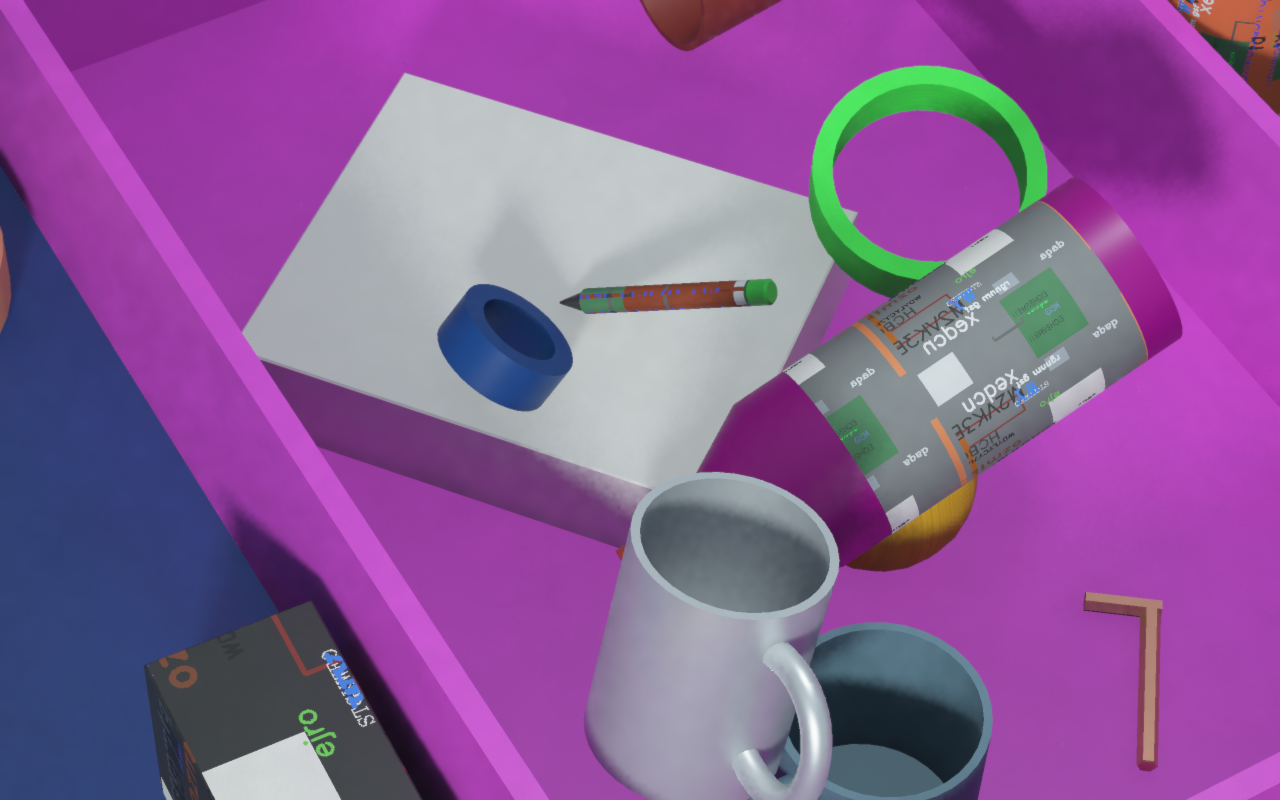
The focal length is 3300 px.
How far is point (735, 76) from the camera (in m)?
1.42
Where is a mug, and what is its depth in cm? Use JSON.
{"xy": [705, 665], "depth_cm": 103.8}
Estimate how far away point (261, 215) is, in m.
1.36
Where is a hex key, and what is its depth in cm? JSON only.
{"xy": [1146, 666], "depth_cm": 122.2}
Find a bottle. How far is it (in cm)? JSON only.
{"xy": [955, 370], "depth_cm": 113.4}
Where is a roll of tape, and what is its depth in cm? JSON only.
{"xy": [902, 97], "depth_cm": 130.6}
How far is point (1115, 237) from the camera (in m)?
1.14
